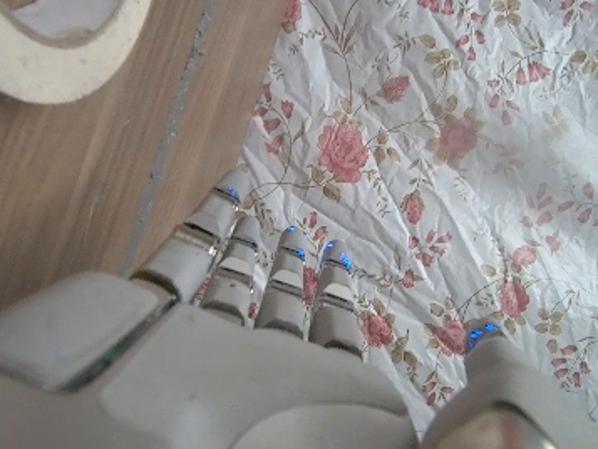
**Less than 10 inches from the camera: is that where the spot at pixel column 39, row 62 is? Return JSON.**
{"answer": true}

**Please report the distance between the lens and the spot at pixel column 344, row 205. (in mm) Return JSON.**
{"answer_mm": 551}

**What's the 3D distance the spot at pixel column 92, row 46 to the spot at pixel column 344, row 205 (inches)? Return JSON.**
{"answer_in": 17.1}

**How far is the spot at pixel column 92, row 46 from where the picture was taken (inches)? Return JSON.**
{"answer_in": 5.5}

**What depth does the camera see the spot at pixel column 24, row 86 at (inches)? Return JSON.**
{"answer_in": 4.6}

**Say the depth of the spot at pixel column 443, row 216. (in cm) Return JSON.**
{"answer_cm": 55.2}

